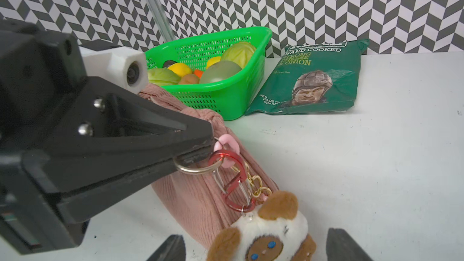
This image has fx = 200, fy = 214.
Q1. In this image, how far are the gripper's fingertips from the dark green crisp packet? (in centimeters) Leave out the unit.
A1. 32.2

